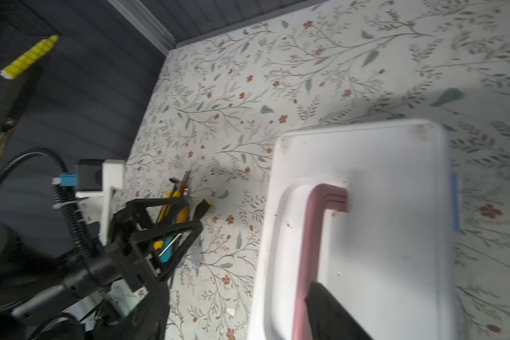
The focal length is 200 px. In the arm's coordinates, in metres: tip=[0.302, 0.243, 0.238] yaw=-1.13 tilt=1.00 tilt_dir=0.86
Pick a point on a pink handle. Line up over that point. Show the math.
Pink handle: pixel (308, 240)
Going straight down, the gripper lands at: (300, 283)
Offset right in the picture ≈ 0.021 m
Offset up in the picture ≈ 0.028 m
Picture right, in the arm's axes = (cos(yaw), sin(yaw)) = (cos(-1.13), sin(-1.13)) = (0.427, -0.904)
Picture up, in the arm's axes = (-sin(yaw), cos(yaw)) = (0.904, 0.427)
Move = offset right × picture right + offset up × picture up = 0.021 × (0.427, -0.904) + 0.028 × (0.904, 0.427) = (0.034, -0.007) m
Goal = tip + move = (0.302, 0.243) + (0.034, -0.007) = (0.336, 0.236) m
Length of the move = √(0.034² + (-0.007)²) = 0.035 m
Lined up to begin with (within 0.02 m)? 0.035 ≥ 0.02, so no
